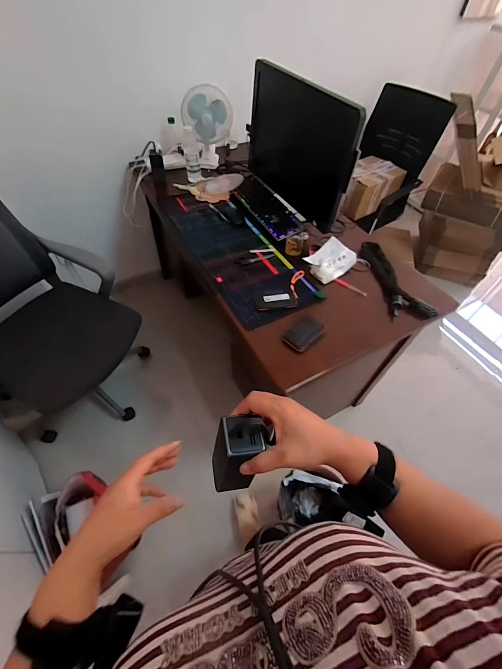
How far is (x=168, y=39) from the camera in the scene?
1.337 m

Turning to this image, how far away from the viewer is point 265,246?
1129 mm

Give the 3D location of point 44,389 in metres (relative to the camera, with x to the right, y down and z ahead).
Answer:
(-0.916, 0.244, 1.354)

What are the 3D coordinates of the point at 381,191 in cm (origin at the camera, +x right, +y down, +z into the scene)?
(73.0, -79.9, 170.4)

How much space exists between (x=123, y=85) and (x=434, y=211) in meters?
1.843

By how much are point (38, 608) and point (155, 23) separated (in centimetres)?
186.2

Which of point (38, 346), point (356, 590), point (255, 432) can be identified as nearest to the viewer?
point (356, 590)

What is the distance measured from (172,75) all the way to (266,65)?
24.48 inches

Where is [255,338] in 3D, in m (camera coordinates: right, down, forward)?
(0.012, 0.012, 0.871)

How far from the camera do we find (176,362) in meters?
1.836

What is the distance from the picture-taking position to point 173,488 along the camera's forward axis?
1.694m

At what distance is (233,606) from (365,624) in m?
0.109

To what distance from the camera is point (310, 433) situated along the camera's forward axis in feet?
1.163

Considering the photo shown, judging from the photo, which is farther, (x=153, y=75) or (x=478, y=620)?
(x=153, y=75)

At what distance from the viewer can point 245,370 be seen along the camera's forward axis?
3.968ft

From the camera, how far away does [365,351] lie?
102.8cm

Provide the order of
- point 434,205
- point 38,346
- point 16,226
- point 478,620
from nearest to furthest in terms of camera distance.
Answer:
1. point 478,620
2. point 16,226
3. point 38,346
4. point 434,205

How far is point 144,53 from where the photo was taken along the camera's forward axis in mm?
1297

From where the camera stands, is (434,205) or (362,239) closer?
(362,239)

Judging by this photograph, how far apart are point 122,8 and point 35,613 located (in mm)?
1767

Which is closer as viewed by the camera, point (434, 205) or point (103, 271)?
point (103, 271)

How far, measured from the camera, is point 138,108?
1.402m

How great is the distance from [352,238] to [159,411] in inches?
52.60
